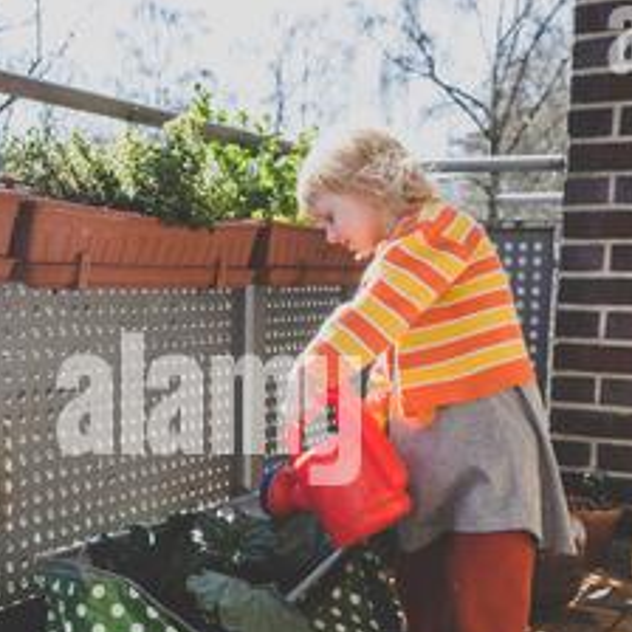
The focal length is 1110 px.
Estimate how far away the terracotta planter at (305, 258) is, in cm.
312.4
